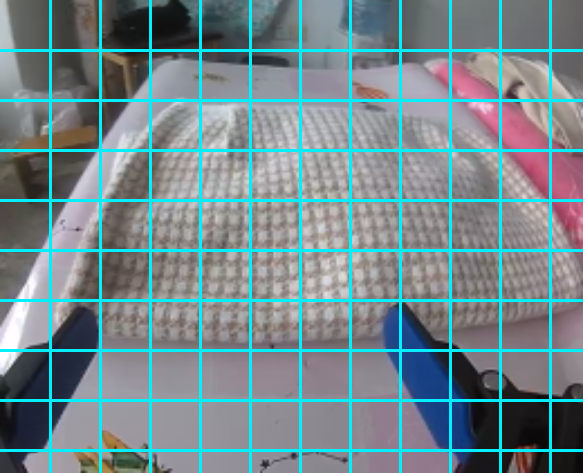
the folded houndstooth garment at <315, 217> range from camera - 28.2 centimetres
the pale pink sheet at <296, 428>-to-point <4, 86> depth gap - 86.4 centimetres
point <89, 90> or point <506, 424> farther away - Point <89, 90>
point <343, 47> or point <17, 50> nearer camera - Point <17, 50>
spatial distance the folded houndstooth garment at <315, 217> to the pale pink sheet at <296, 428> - 15.7 centimetres
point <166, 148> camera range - 33.7 centimetres
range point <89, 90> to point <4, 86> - 42.3 centimetres
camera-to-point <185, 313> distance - 23.1 centimetres
